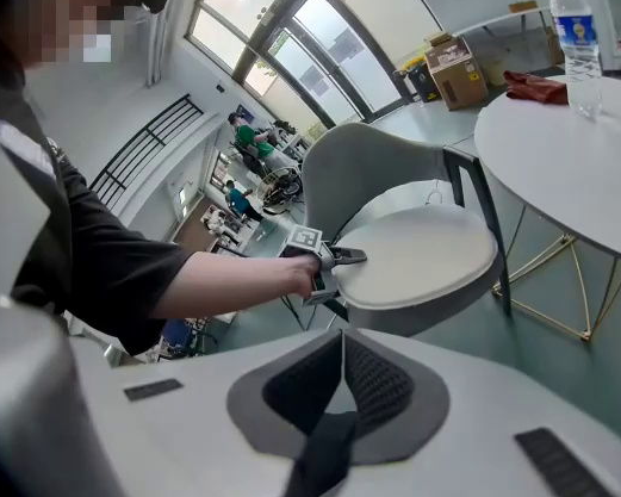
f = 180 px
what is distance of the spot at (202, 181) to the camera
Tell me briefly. 562 cm or so.
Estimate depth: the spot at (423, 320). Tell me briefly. Estimated at 34 cm.
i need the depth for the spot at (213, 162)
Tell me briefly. It's roughly 511 cm from the lens.
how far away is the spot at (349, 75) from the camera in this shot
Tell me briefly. Maybe 218 cm.
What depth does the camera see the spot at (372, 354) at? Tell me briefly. Around 8 cm.
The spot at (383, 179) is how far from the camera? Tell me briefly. It's roughly 53 cm from the lens.
